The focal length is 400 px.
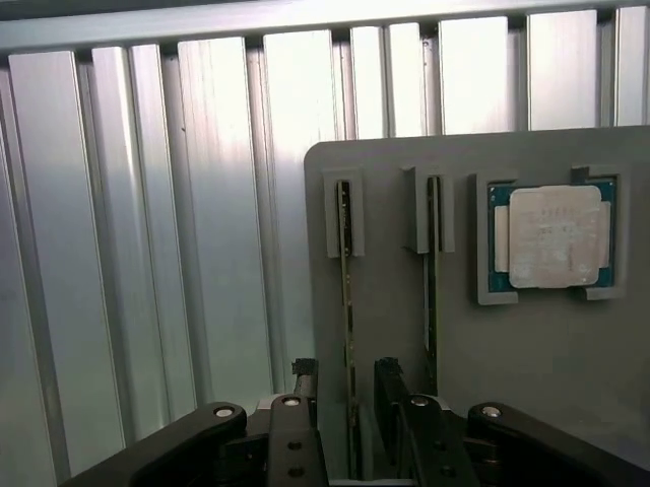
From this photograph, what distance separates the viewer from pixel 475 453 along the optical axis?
0.09 meters

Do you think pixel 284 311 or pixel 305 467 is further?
pixel 284 311

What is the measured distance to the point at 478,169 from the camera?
180mm

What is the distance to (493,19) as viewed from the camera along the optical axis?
7.11 inches

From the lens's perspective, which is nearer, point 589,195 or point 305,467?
point 305,467

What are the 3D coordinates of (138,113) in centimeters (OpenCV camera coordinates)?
(-8.8, -6.5, 18.9)

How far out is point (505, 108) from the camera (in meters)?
0.18

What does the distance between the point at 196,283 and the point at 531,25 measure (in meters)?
0.20

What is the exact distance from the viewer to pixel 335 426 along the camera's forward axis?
0.633 ft

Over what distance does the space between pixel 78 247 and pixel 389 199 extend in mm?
153

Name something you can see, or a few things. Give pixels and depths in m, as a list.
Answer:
- ram (345, 274): 0.168 m

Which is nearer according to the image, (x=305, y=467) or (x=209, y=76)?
(x=305, y=467)

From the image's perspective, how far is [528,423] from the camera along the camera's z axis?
0.307 feet

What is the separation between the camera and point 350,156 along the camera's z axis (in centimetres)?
18.2

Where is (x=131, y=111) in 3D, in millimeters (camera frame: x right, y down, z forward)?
(-92, -66, 189)

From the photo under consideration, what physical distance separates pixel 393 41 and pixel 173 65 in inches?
4.10

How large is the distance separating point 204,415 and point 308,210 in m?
0.11

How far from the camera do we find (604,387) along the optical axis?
0.620 feet
